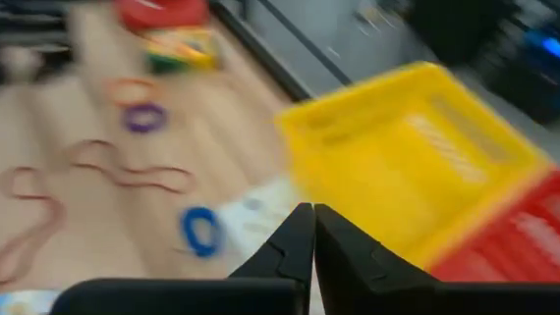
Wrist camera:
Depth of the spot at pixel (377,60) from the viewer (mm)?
2004 millimetres
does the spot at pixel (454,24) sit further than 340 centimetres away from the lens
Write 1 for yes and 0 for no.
0
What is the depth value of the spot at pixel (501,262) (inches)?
8.7 inches
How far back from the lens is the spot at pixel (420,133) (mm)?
272 millimetres
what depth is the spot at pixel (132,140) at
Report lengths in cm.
39.9 centimetres
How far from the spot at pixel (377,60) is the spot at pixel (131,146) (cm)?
189.9 centimetres
